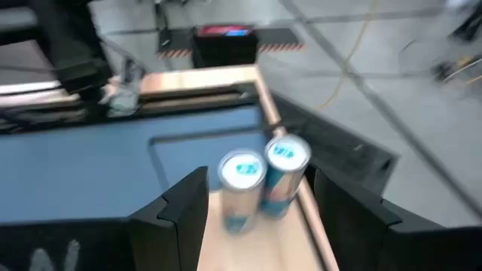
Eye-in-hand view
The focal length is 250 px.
With 8 centimeters more along my pointing direction, would I still be short of the can near 243,168? Return a boolean.
true
Tell me whether the can near 243,168 sits left of the fingers. Return a boolean.
true
